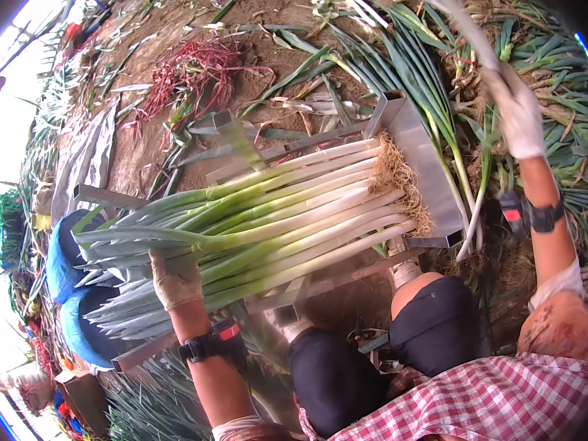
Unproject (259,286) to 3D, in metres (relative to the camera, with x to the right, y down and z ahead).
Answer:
(-0.065, 0.126, 0.414)

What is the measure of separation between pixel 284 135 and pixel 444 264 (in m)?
0.64

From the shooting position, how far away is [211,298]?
1.290 feet

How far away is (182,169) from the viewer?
0.69 meters

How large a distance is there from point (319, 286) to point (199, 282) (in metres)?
0.23

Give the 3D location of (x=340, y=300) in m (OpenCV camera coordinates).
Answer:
(0.134, 0.227, 0.610)

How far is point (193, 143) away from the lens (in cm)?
69.4

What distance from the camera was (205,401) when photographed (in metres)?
0.23

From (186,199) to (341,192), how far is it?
0.32m

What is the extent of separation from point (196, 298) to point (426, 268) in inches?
23.95

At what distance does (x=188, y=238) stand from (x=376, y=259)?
0.50m

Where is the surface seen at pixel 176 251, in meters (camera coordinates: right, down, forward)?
(-0.183, 0.047, 0.318)

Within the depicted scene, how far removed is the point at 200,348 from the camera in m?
0.26

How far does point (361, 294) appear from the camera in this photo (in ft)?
1.99

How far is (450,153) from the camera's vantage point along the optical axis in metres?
0.57

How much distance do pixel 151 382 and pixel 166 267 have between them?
2.800 ft

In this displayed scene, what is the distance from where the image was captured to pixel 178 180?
0.69 metres

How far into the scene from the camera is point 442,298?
0.20m
